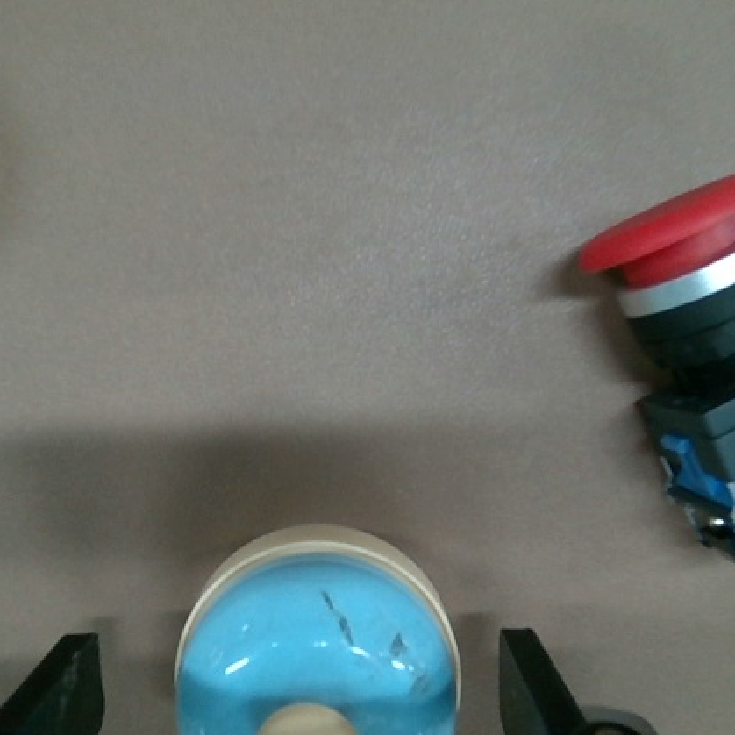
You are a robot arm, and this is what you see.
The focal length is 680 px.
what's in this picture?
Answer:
a round, shiny blue object with a cream rim sits between two black gripper fingers on a plain brownish-grey surface, with a red mushroom-style push button switch off to the right.
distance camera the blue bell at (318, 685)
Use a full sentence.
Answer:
From the viewpoint of this photo, the blue bell at (318, 685) is 12.5 centimetres away.
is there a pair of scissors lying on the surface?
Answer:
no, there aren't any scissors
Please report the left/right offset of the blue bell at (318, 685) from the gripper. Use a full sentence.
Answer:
The off-center distance of the blue bell at (318, 685) from the gripper centerline is 0.6 centimetres to the right.
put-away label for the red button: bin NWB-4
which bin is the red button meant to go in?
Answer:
it should go in bin NWB-4.
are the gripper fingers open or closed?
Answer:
open, spread apart
